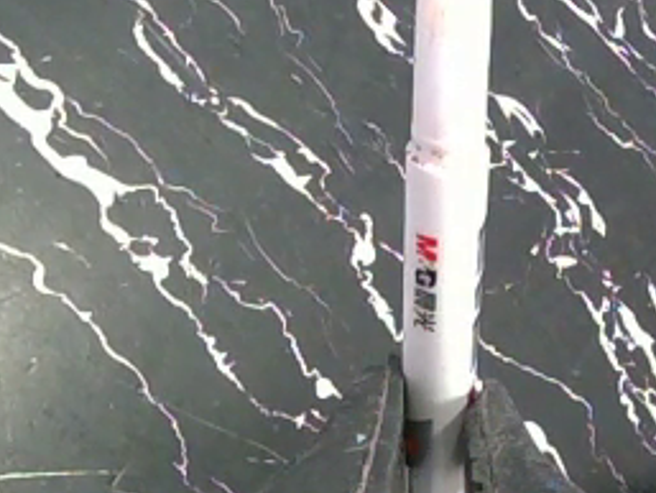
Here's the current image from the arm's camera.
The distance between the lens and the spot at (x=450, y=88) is 108 millimeters.
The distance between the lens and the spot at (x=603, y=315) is 422 millimeters.
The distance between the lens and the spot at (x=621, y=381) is 413 millimeters.
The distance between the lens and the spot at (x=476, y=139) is 113 millimeters.
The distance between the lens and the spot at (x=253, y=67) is 375 millimeters.
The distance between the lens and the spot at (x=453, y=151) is 113 millimeters.
